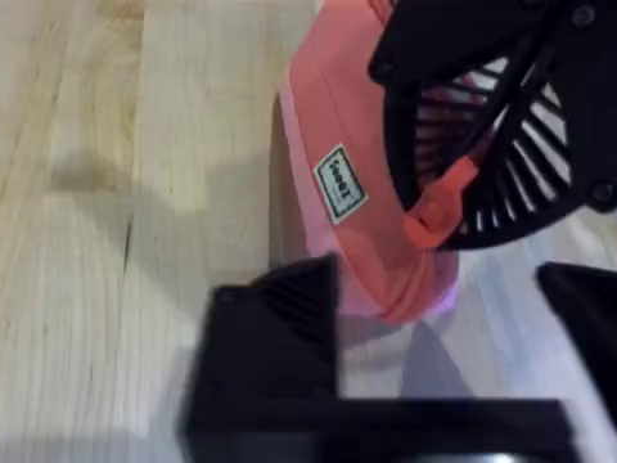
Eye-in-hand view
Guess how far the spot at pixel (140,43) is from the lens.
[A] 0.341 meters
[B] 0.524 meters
A
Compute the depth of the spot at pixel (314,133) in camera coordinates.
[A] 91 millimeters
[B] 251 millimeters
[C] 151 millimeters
B
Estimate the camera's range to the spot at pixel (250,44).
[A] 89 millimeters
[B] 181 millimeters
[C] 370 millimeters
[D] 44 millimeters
C
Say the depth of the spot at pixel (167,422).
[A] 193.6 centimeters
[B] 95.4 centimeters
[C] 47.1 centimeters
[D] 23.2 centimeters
D
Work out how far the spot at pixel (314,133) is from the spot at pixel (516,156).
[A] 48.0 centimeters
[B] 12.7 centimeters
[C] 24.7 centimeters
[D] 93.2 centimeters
B
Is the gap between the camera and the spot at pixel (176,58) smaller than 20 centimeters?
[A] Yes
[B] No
B
